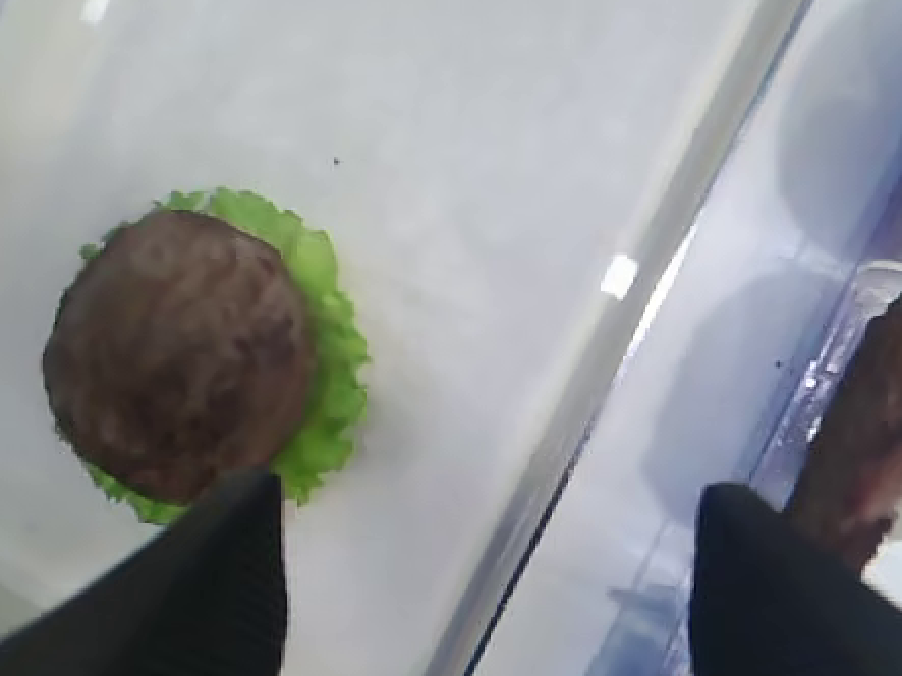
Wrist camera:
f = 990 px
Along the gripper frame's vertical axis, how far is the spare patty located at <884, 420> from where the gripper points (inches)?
1.7 in down
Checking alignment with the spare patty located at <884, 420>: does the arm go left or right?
right
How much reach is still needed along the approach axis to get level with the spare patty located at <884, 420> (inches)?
4.6 in
